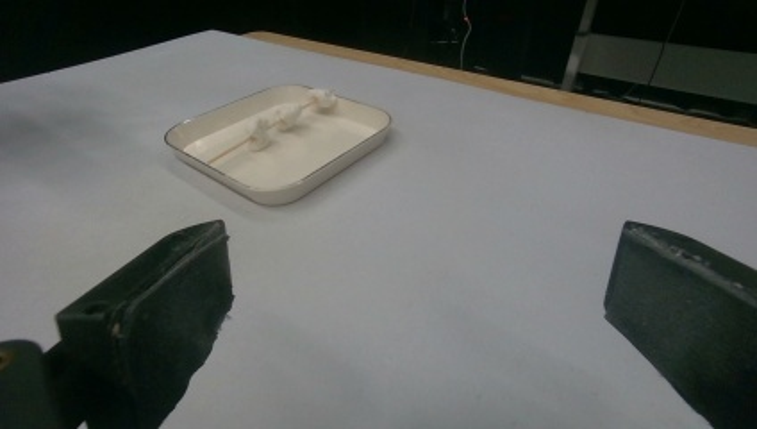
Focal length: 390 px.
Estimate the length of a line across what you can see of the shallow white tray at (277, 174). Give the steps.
Real size ≈ 15.4 cm
Edges: (207, 173), (372, 107)
Size in the image = √((372 - 207)² + (173 - 107)²) = 178 px
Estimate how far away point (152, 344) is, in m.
0.061
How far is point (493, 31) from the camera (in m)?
1.673
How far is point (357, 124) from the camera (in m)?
0.361
